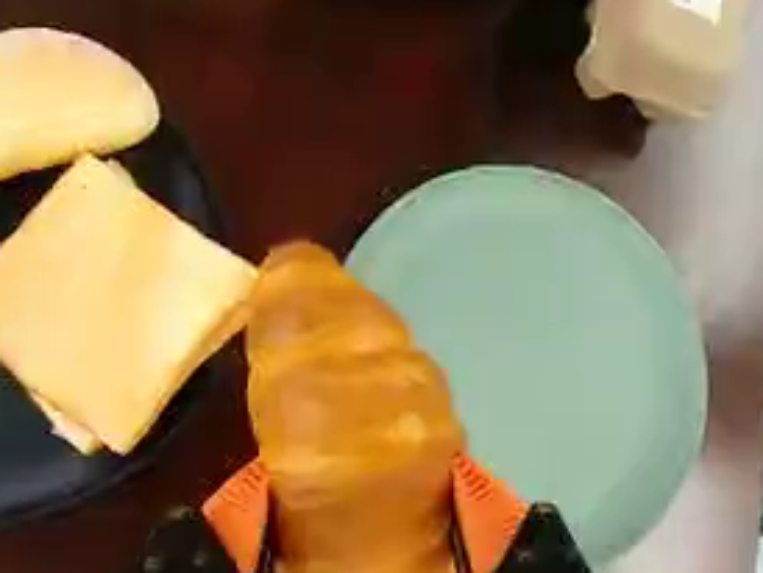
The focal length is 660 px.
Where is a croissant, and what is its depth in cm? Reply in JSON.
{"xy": [355, 449], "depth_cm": 16.3}
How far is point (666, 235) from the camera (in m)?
0.461
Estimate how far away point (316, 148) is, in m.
0.406
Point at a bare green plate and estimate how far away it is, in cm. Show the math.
Location: (575, 337)
Edges: (451, 174), (669, 504)
Apparent size = sqrt((669 - 451)^2 + (504 - 174)^2) = 396 px
Real size ≈ 24.7 cm
Distance = focal length * real size / apparent size = 660 * 24.7 / 396 = 41.2 cm
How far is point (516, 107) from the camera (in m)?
0.445
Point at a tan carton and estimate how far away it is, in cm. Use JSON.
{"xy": [666, 4], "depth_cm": 40.5}
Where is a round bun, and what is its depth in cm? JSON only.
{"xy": [34, 104], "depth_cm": 31.5}
